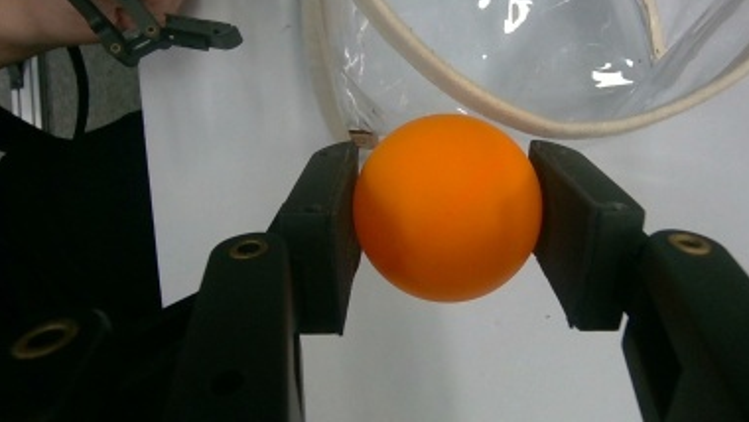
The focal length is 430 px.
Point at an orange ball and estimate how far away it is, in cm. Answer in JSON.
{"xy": [446, 198], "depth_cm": 8.8}
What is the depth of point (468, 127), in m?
0.099
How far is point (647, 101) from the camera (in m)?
0.302
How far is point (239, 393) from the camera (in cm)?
4.7
